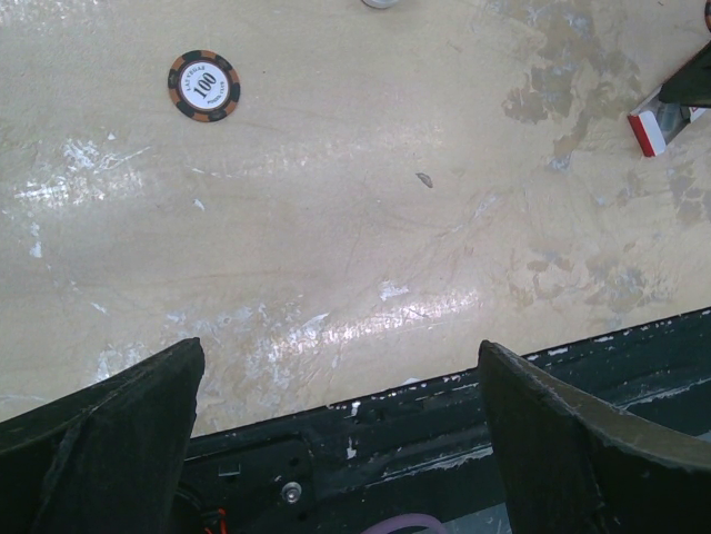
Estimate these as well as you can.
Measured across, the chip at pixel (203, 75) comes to 4 cm.
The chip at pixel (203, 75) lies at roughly 27 cm from the camera.
